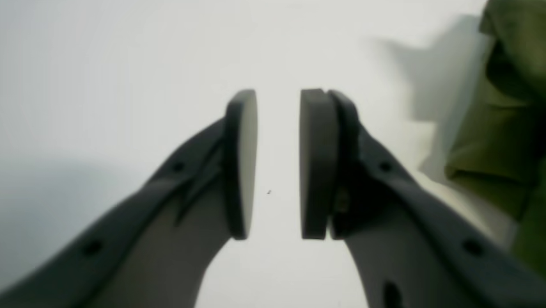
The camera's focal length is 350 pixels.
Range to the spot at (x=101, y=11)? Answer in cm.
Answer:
~29.3 centimeters.
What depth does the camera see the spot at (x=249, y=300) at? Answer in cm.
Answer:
~21.3 centimeters.
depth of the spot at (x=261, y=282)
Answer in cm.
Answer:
~21.4 centimeters.
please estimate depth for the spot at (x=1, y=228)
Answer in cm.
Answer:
~24.7 centimeters.
